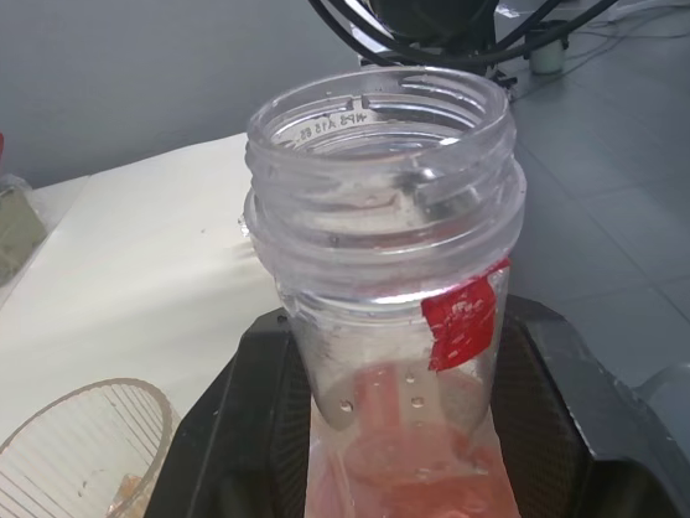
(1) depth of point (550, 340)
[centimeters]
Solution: About 6.8 cm.
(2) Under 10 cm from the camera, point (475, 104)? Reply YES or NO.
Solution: YES.
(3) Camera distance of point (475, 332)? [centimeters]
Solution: About 6.5 cm.
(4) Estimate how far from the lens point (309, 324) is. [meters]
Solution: About 0.067 m.
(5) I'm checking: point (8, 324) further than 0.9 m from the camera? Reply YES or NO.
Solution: NO.
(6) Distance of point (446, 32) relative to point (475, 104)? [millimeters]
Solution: About 212 mm.
